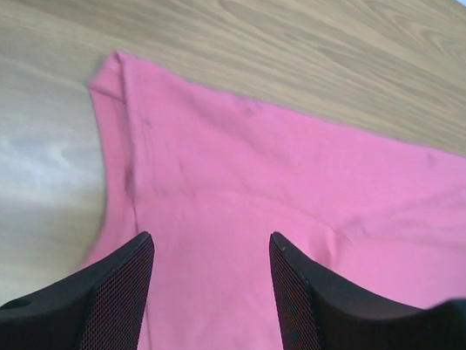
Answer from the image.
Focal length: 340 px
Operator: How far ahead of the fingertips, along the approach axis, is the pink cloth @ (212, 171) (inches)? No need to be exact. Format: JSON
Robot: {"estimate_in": 5}
